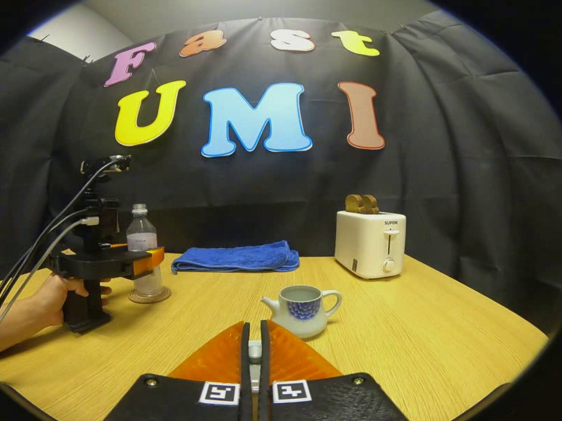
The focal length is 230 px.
Question: Camera distance of pixel x=124, y=283?
Answer: 390 millimetres.

Question: What is the depth value of the teapot at x=303, y=309?
Answer: 244 millimetres.

Question: camera to the towel at x=238, y=257 distance pls
Answer: 577 millimetres.

Question: If I'm looking through this camera, how far away is pixel x=285, y=111?
Answer: 670 millimetres.

Question: Depth estimate for pixel x=132, y=164, please.
Answer: 644 millimetres.

Question: pixel x=359, y=191 further from lens than pixel x=274, y=262
(yes/no)
Answer: Yes.

